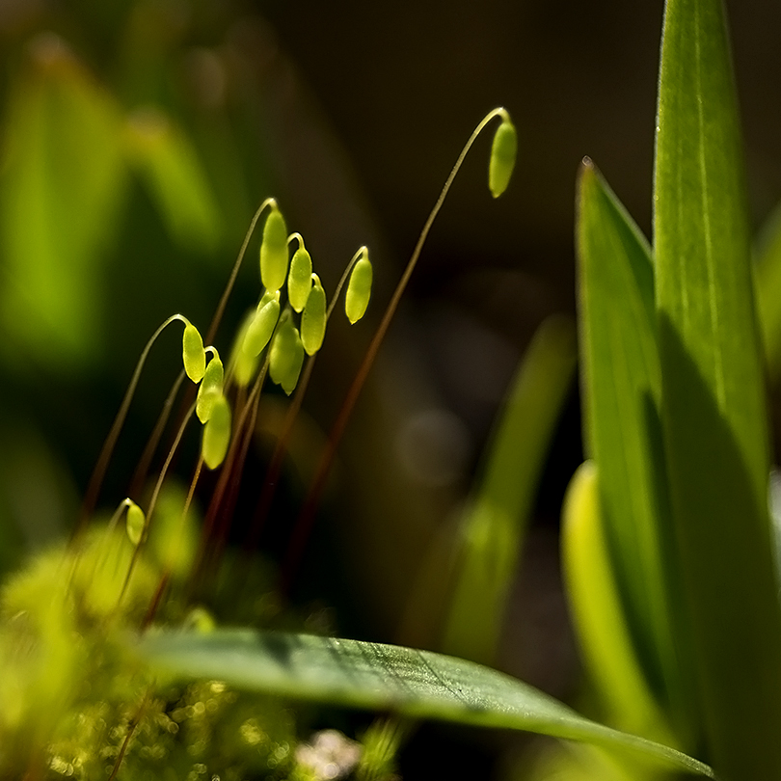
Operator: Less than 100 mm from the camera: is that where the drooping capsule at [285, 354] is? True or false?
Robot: True.
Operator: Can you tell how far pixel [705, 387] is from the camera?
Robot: Roughly 71 mm.
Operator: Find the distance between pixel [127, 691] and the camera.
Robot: Roughly 69 mm.
